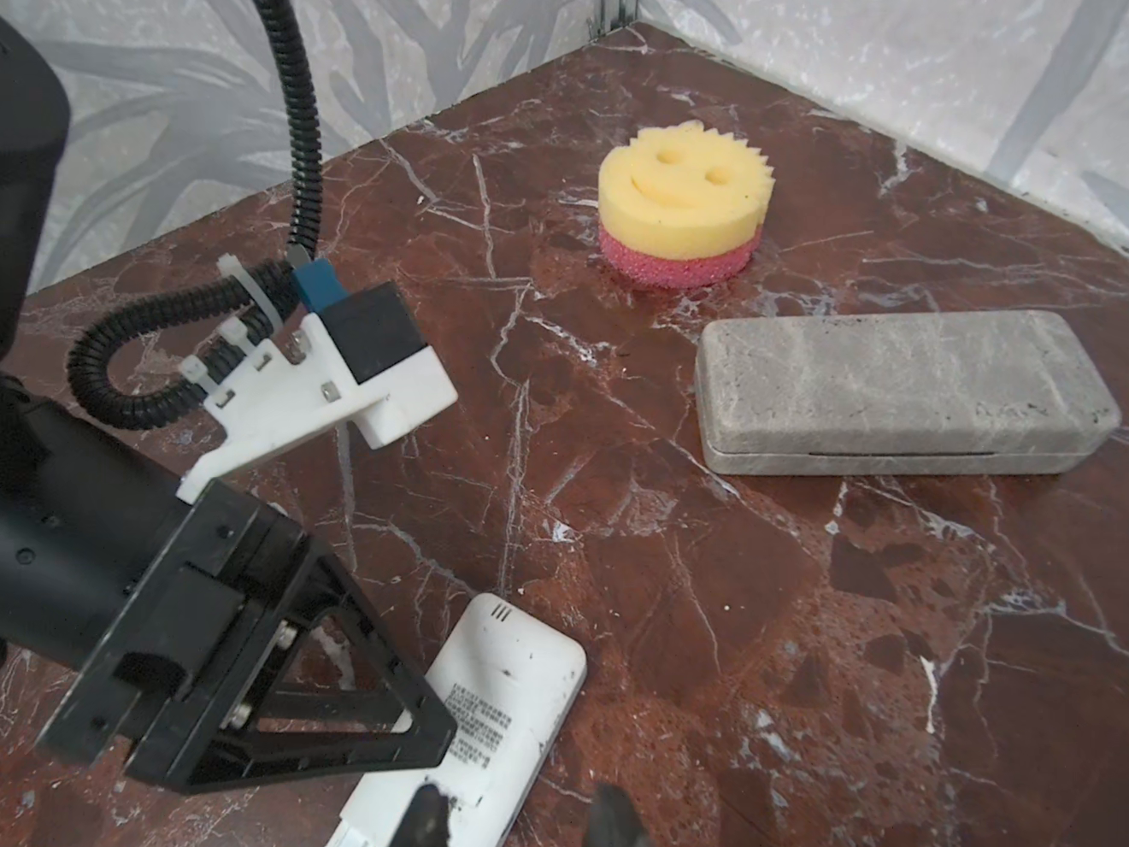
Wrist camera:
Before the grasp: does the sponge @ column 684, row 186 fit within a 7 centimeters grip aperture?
No
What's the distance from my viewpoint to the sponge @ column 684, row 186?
The sponge @ column 684, row 186 sits about 13.3 inches away.
